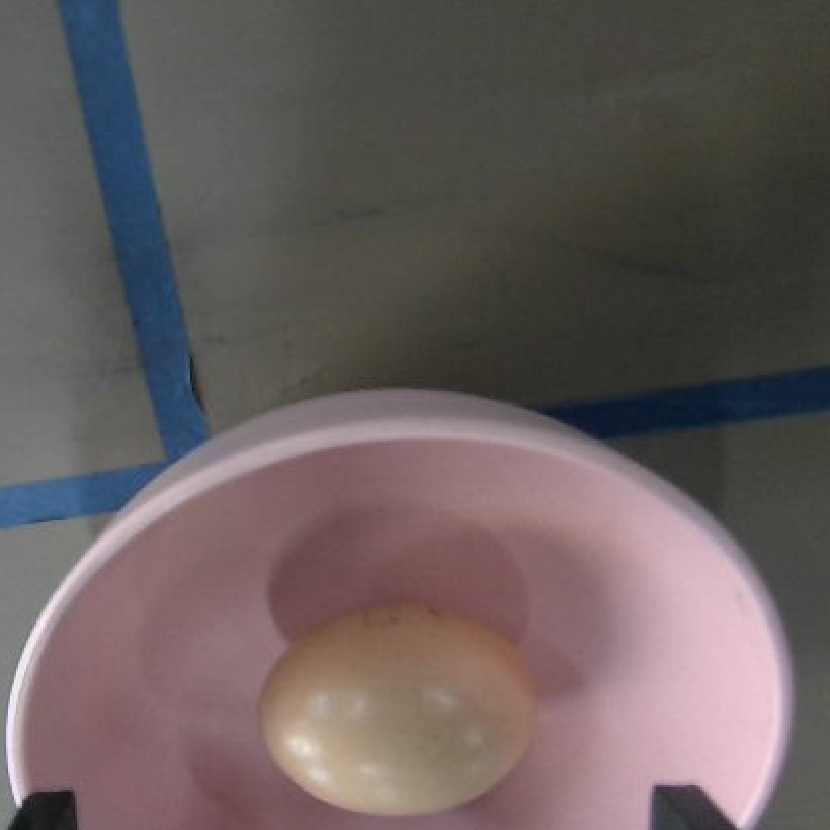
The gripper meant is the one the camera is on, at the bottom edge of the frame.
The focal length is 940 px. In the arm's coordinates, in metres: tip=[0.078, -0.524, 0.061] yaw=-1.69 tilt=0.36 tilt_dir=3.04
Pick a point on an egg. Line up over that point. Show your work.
Egg: at (397, 709)
Spot straight below the gripper: (347, 708)
Offset right in the picture ≈ 0.010 m
Offset up in the picture ≈ 0.000 m
Picture right, in the arm's axes = (cos(yaw), sin(yaw)) = (cos(-1.69), sin(-1.69)) = (-0.119, -0.993)
Picture up, in the arm's axes = (-sin(yaw), cos(yaw)) = (0.993, -0.119)
Move = offset right * picture right + offset up * picture up = 0.010 * (-0.119, -0.993) + 0.000 * (0.993, -0.119) = (-0.001, -0.010) m
Target = tip + move = (0.078, -0.524) + (-0.001, -0.010) = (0.077, -0.534) m
Length of the move = sqrt((-0.001)^2 + (-0.010)^2) = 0.010 m
Lined up before moving (within 0.02 m)? 0.010 < 0.02, so yes
